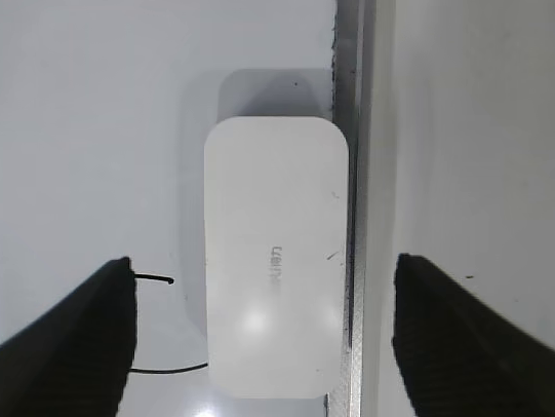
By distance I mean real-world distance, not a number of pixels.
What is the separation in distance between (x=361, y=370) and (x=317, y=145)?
0.13m

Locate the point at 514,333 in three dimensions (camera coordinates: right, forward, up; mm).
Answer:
(38, 84, -20)

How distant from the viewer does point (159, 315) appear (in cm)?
26.1

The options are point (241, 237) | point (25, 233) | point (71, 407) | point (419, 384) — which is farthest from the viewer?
point (25, 233)

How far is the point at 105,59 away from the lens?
228mm

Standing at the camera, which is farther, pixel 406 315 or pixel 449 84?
pixel 449 84

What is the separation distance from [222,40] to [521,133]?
0.15m

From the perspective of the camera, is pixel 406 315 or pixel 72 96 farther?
pixel 72 96

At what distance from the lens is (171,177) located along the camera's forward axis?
0.24 m

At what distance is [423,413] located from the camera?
0.337ft

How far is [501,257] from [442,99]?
0.285ft

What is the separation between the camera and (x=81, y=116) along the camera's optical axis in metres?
0.23

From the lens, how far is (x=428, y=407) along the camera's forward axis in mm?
100

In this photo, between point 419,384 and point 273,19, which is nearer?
point 419,384

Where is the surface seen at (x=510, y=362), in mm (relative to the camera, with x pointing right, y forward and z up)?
(34, 76, -22)

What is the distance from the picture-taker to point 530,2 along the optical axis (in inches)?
8.97

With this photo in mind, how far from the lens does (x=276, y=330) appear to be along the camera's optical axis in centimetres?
23.3

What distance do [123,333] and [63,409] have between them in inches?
1.09

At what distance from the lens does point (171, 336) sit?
26.4cm

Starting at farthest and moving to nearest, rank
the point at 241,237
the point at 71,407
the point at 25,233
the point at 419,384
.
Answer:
the point at 25,233, the point at 241,237, the point at 419,384, the point at 71,407

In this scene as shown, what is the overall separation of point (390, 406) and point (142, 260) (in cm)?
15.6

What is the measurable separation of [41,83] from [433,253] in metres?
0.21

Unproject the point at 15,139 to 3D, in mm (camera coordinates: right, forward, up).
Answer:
(-125, 238, 33)
